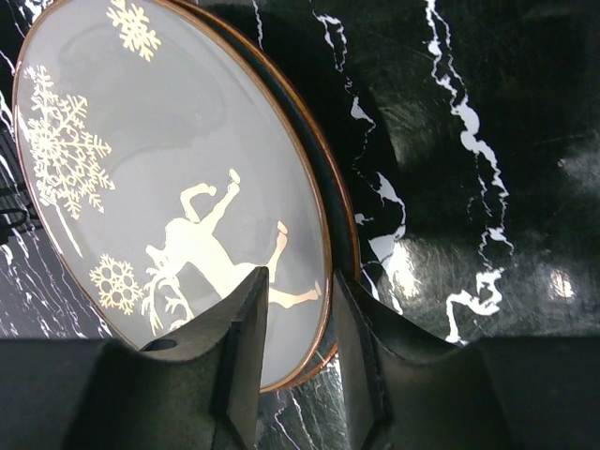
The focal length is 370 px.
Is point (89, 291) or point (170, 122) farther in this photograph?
point (89, 291)

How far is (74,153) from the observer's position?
0.685ft

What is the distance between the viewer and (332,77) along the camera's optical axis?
0.146m

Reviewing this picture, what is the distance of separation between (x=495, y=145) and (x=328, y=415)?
0.618ft

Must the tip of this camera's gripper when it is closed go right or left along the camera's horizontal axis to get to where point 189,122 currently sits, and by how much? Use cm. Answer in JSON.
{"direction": "left", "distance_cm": 4.8}

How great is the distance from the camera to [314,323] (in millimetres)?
162

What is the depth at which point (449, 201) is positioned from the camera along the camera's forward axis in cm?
14.2

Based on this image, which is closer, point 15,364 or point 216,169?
point 15,364

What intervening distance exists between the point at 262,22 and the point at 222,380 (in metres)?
0.142

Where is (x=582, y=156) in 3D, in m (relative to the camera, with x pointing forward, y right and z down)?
(0.116, 0.089, -0.023)

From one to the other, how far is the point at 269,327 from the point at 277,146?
0.300 feet

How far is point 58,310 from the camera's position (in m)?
0.396

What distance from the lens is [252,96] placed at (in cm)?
13.2

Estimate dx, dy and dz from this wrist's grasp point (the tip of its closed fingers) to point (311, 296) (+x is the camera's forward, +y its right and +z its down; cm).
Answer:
(0.8, 0.5, 1.0)

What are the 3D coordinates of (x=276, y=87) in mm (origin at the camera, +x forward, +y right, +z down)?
(126, -10, -49)

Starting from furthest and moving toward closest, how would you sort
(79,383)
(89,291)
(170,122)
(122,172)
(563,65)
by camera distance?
(89,291) > (122,172) > (170,122) > (563,65) > (79,383)

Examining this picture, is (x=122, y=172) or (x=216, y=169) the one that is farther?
(x=122, y=172)

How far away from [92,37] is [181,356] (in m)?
0.163

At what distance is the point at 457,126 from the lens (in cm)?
13.1

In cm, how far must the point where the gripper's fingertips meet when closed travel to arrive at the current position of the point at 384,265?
4.4

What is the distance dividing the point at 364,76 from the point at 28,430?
5.56 inches

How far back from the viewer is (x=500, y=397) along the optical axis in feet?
0.102

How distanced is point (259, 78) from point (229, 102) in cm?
2.0

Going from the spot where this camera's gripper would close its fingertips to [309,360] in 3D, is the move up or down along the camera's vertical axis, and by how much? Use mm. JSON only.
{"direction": "down", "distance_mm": 43}

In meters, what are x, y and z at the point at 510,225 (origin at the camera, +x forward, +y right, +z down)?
(0.135, 0.076, -0.001)

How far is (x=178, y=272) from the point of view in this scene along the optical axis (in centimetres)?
21.7

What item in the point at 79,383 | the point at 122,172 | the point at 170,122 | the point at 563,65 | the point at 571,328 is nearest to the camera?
the point at 79,383
